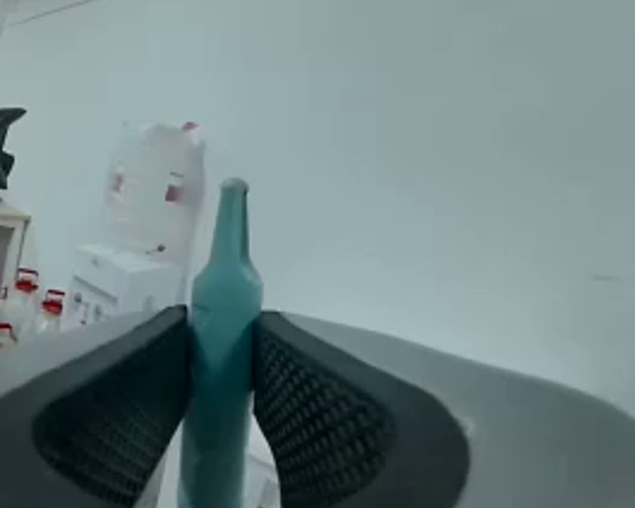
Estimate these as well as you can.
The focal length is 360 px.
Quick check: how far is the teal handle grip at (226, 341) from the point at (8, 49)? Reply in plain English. Looks like 320.0 centimetres.
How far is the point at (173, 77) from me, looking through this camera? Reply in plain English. The depth is 126.3 centimetres.
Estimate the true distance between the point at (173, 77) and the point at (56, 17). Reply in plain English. approx 134.3 centimetres
